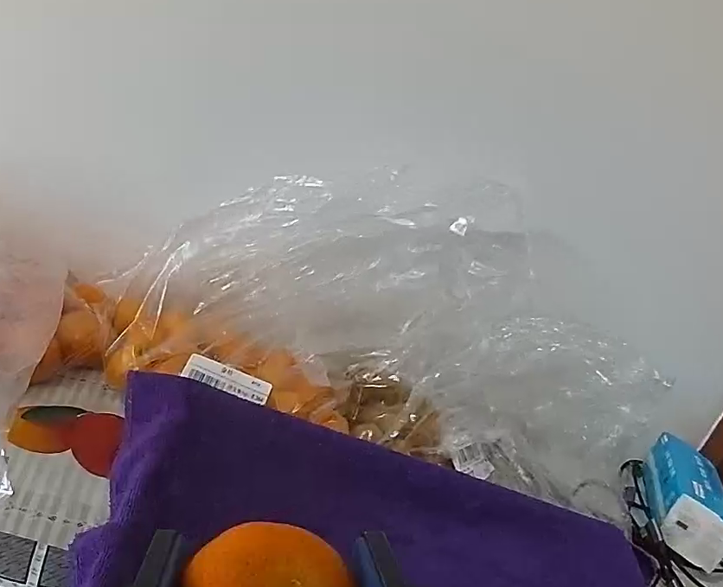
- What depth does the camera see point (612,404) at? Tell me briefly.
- That's 15.7 inches.
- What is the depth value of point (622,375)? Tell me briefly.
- Somewhere near 15.2 inches.
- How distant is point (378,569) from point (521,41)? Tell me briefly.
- Estimated: 15.6 inches.
